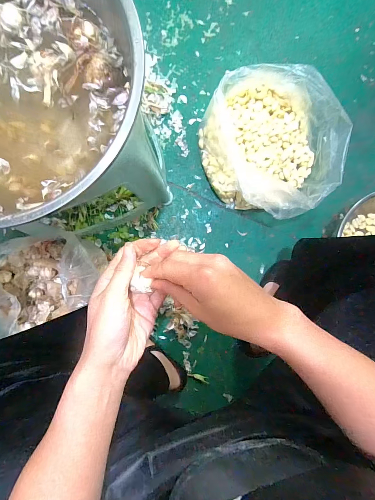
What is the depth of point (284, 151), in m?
0.557
